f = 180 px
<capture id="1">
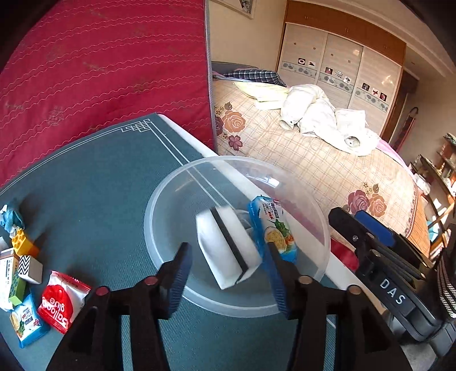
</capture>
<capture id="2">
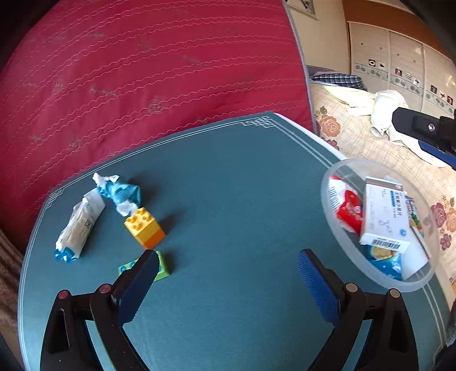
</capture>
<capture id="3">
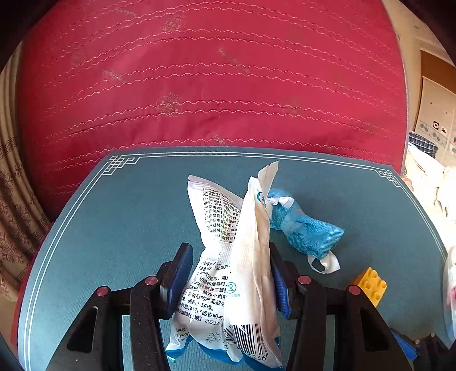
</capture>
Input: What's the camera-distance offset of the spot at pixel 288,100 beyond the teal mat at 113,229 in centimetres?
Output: 19.3 centimetres
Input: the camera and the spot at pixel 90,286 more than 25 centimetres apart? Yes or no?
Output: No
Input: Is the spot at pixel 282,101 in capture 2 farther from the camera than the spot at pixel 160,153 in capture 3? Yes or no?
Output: Yes
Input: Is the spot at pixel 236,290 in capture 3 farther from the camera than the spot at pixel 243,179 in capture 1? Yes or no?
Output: No
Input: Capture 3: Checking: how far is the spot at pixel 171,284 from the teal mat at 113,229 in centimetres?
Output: 17.4 centimetres
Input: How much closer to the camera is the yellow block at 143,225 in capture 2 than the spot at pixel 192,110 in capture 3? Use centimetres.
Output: 20.2 centimetres
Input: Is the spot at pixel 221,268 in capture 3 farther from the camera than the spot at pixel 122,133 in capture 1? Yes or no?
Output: No
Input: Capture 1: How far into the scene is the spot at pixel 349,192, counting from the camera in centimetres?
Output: 72.5 centimetres
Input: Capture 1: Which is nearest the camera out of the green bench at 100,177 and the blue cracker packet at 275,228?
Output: The blue cracker packet
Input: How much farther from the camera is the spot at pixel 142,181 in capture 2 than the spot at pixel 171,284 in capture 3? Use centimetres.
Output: 23.4 centimetres
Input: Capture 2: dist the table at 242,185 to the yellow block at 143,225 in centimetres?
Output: 15.3 centimetres
